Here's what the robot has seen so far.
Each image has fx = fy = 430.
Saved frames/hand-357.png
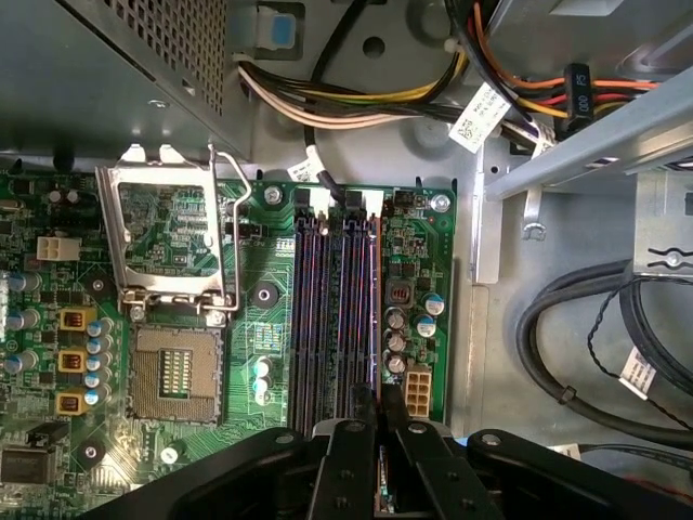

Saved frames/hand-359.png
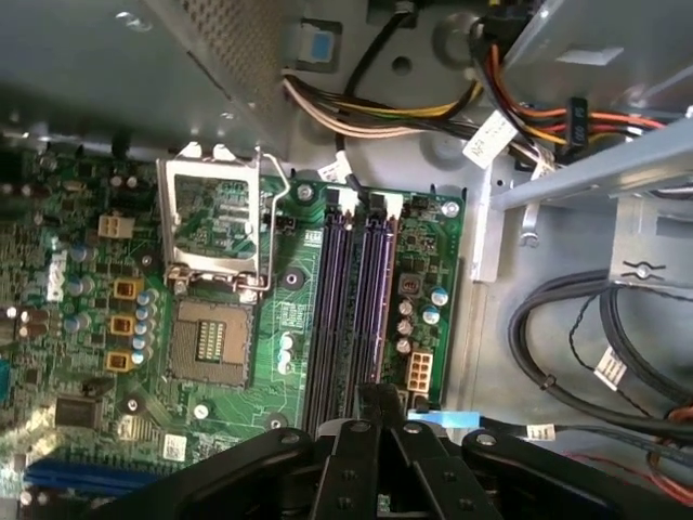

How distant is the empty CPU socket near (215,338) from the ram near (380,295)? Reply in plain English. They're about 8.8 cm apart.
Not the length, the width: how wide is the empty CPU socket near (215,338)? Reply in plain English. I'd say 4.0 cm.
